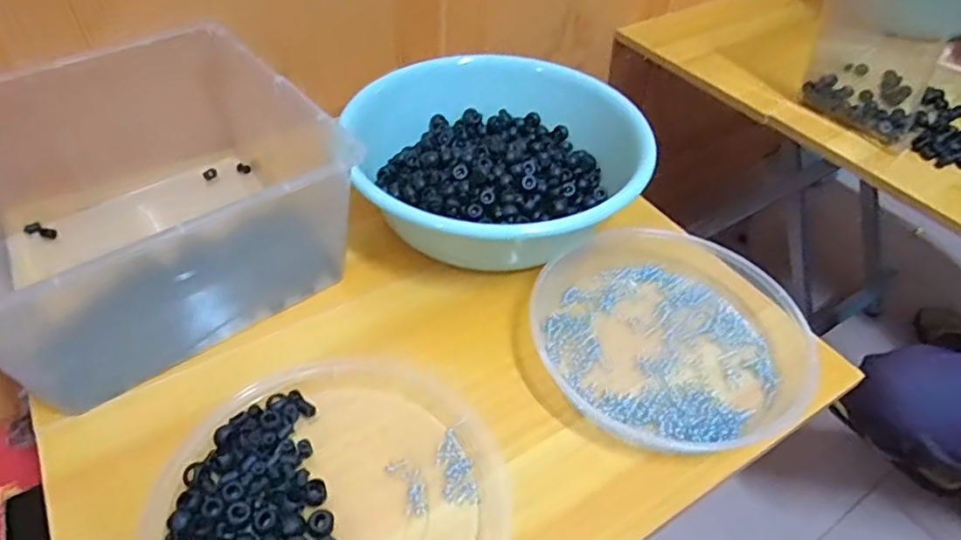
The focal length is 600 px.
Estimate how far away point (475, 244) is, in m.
0.562
